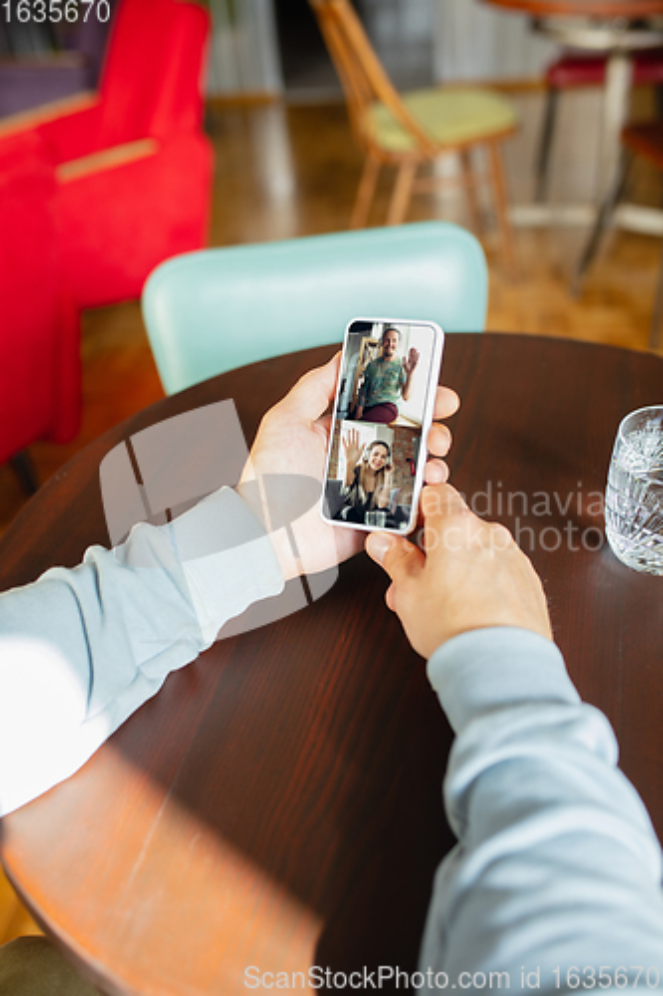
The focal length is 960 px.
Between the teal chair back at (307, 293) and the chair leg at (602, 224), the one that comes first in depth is the teal chair back.
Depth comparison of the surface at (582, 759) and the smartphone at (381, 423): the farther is the smartphone at (381, 423).
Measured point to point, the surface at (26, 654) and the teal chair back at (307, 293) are fifty-two centimetres apart.
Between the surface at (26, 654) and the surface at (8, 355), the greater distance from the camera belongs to the surface at (8, 355).
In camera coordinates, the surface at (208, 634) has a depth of sixty-three centimetres.
